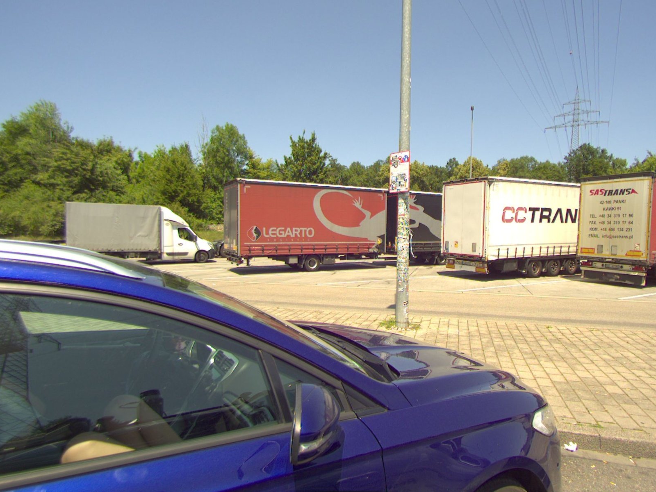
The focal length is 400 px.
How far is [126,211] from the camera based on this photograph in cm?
2201

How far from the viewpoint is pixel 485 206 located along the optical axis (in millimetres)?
15538

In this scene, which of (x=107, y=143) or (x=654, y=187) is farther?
(x=107, y=143)

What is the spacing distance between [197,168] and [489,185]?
37.5m

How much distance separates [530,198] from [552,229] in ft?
6.71

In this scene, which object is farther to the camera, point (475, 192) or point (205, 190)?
point (205, 190)

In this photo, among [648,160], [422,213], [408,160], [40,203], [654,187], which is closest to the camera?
[408,160]

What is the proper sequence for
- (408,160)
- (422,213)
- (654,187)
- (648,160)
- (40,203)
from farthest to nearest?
(648,160)
(40,203)
(422,213)
(654,187)
(408,160)

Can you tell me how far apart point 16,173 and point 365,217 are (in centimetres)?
3904

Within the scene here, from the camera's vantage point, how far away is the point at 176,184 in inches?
1478

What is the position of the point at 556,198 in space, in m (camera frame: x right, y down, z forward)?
(10.17, -2.04, 17.41)

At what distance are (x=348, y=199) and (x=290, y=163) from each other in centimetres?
2518

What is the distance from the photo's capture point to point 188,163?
134 ft

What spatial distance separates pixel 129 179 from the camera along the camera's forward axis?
46.4m

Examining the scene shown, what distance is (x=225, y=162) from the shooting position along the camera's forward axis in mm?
41950

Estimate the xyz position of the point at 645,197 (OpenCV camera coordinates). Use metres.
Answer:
(11.14, -1.62, 13.56)

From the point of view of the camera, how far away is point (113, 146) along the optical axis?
47.2m

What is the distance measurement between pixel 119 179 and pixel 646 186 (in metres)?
44.9

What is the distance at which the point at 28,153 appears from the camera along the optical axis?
149 ft

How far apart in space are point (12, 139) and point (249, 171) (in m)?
26.2

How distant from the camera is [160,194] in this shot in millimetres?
37327

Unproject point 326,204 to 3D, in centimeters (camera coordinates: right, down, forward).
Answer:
(-5, -192, 1944)

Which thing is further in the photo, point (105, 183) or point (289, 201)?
point (105, 183)
